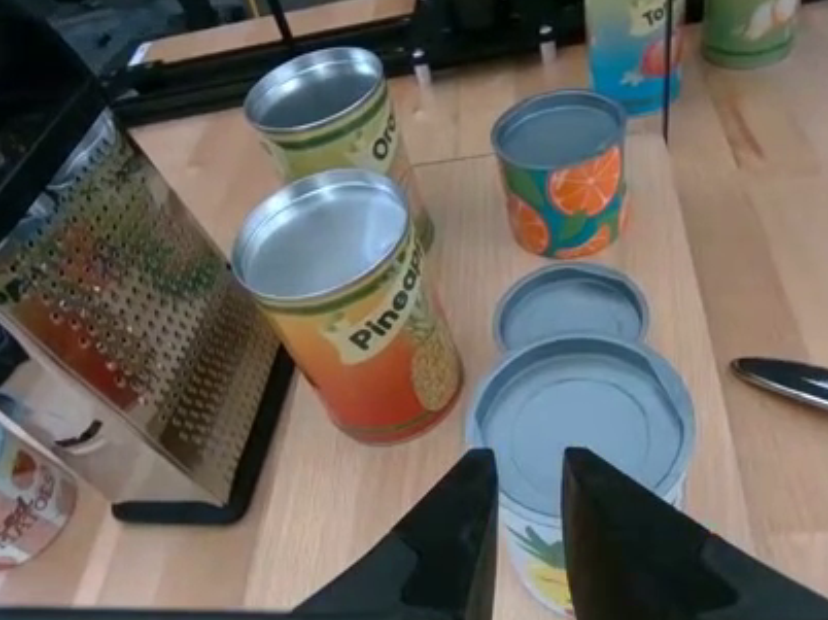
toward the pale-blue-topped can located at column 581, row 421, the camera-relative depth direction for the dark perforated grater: closer
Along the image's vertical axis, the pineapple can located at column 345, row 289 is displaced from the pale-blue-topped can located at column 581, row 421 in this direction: up.
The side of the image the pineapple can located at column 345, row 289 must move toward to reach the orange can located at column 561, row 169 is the right.
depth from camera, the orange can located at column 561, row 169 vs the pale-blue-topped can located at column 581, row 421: farther
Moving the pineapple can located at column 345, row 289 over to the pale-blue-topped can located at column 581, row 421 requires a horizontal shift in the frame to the right.
